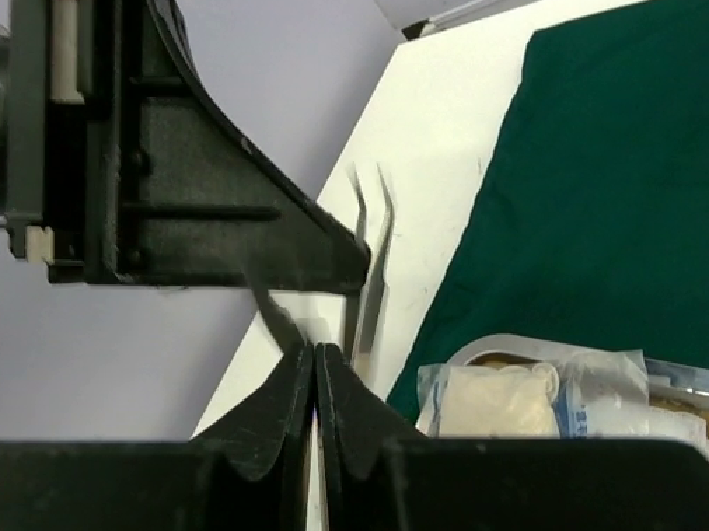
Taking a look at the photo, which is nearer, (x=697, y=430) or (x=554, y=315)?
(x=697, y=430)

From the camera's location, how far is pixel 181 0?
504 mm

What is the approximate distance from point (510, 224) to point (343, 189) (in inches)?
8.56

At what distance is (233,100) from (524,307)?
1.179 feet

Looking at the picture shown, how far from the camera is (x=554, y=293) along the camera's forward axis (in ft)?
1.120

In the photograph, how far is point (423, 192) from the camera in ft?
1.581

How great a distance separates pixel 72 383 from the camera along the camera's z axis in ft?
1.536

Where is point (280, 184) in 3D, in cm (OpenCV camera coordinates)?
(-2.4, -2.6, 17.6)

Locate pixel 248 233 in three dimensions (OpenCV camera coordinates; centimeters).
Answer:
(-3.4, -1.0, 17.6)

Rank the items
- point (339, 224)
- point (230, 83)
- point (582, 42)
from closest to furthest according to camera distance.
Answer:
point (339, 224), point (582, 42), point (230, 83)

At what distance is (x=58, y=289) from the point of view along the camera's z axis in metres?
0.454

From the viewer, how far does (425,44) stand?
0.617 metres

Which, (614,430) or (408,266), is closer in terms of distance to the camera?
(614,430)

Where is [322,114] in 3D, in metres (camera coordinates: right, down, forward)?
(-0.037, -0.171, 0.627)

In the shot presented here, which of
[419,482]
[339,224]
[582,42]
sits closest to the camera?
[419,482]

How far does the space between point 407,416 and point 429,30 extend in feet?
1.614

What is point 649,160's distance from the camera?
1.149 feet

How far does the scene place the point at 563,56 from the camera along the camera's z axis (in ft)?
1.453

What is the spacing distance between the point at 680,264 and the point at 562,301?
0.063 meters

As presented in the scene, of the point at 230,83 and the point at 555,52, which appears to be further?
the point at 230,83

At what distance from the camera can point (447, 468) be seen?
3.3 centimetres

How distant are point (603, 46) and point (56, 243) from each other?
416 mm

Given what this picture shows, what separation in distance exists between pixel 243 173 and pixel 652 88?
12.56 inches
